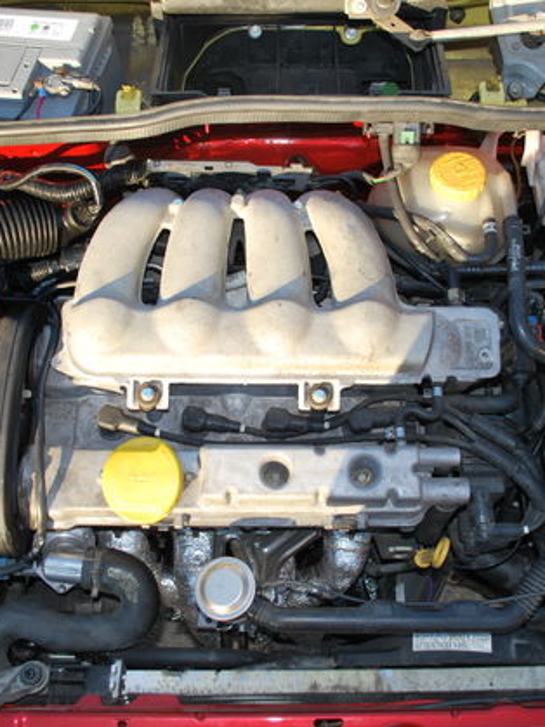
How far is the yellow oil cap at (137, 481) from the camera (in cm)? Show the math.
Endpoints: (142, 436), (142, 526)
True size ≈ 8.7 cm
Apparent size = 526 − 436 = 90 px
Focal length ≈ 830 px
Distance from the camera = focal length × true size ÷ apparent size = 830 × 8.7 ÷ 90 = 80.2 cm
